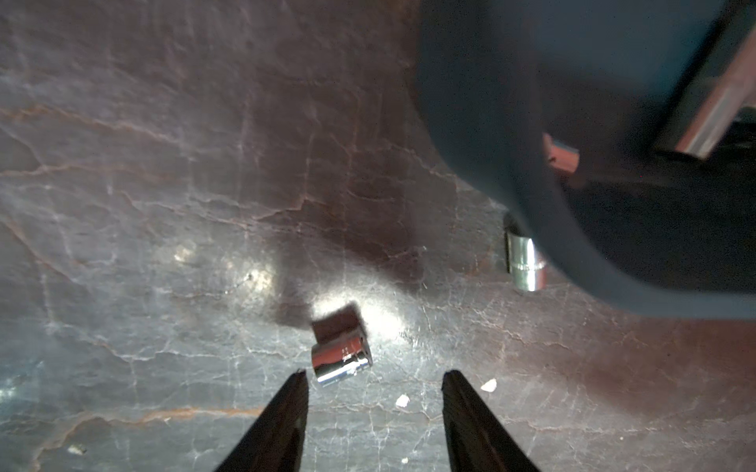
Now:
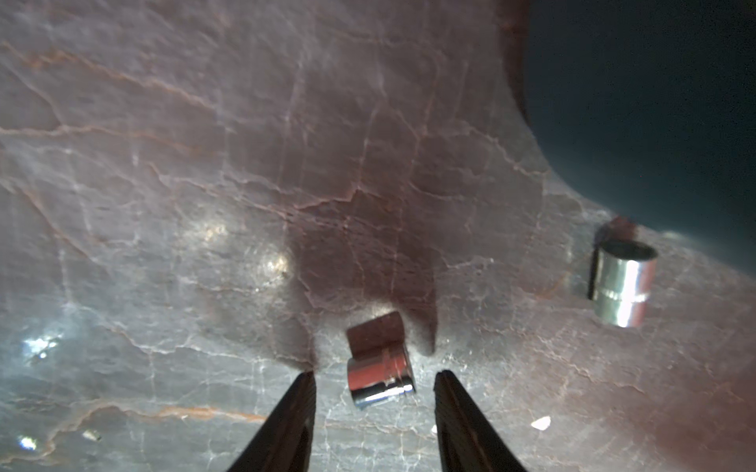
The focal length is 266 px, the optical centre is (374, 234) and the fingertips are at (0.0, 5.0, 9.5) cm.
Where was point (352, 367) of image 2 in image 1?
[315, 353]
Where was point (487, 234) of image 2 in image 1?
[417, 227]
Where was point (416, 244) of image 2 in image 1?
[360, 240]
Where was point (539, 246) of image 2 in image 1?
[461, 233]
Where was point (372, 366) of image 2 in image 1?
[333, 350]
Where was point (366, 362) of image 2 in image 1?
[328, 347]
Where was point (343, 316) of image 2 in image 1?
[305, 308]
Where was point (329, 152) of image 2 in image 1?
[278, 171]
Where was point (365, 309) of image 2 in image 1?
[323, 300]
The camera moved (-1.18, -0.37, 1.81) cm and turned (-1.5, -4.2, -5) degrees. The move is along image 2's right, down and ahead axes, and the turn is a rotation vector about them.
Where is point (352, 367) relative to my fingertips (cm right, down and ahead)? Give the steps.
Same point in image 1: (315, 353)
Lens distortion: small
Corrected for the turn = (315, 353) rotated by (1.5, 4.2, 5) degrees = (326, 338)
Disparity in y = 338 - 367 = -29 px
Pixels from centre = 338 - 234 = 104 px
Depth = (focal length * move down - pixels from centre * move ahead) / disparity = (266 * (-0.37) - 104 * 1.81) / (-29) = (-98.42 - 188.24) / (-29) = -286.66 / (-29) = 9.9 cm
Right of the camera ≈ -0.8 cm
Down from the camera ≈ 4.6 cm
From the fingertips = (right, down, depth) - fingertips = (-0.8, 4.6, 9.9) - (0.0, 5.0, 9.5) = (-0.8, -0.4, 0.4) cm
Between the fingers? yes
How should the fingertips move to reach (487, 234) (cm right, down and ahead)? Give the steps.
Same point in image 1: (417, 227)
Lens distortion: small
Corrected for the turn = (417, 227) rotated by (1.5, 4.2, 5) degrees = (438, 225)
Disparity in x = 438 - 487 = -49 px
Pixels from centre = 438 - 374 = 64 px
Depth = (focal length * move right - pixels from centre * move ahead) / disparity = (266 * (-1.18) - 64 * 1.81) / (-49) = (-313.88 - 115.84) / (-49) = -429.72 / (-49) = 8.8 cm
Right of the camera = (x - centre x) * depth / focal length = (487 - 374) * 8.8 / 266 = 3.7 cm
Down from the camera = (y - centre y) * depth / focal length = (234 - 234) * 8.8 / 266 = 0.0 cm
From the fingertips = (right, down, depth) - fingertips = (3.7, 0.0, 8.8) - (0.0, 5.0, 9.5) = (3.7, -5.0, -0.7) cm
Between the fingers? no
